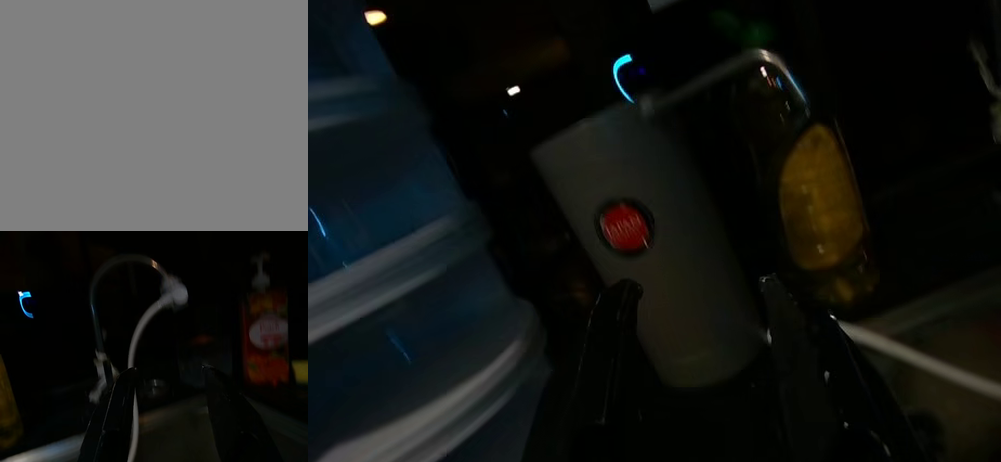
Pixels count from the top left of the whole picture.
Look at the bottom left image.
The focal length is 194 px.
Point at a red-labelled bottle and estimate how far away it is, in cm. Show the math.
Location: (264, 339)
Opposite edges: (262, 253), (266, 385)
Apparent size = √((266 − 262)² + (385 − 253)²) = 132 px
Actual size ≈ 29.2 cm
Depth = focal length × actual size / apparent size = 194 × 29.2 / 132 = 42.9 cm
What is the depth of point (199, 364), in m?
0.456
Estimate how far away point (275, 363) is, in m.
0.408
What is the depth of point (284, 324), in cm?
40.0
